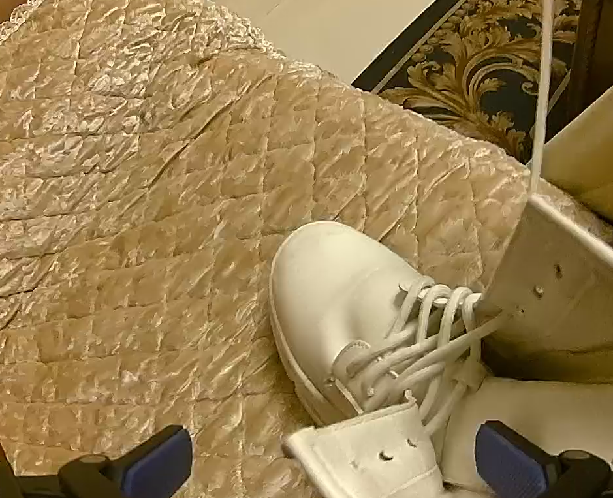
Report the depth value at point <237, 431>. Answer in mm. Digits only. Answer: 325
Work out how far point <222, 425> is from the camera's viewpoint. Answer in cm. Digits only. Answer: 33.0
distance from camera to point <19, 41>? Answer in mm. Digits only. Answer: 461
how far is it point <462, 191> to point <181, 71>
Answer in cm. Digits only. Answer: 34.1
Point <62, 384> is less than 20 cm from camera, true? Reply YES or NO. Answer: NO.
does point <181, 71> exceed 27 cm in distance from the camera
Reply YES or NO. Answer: YES.
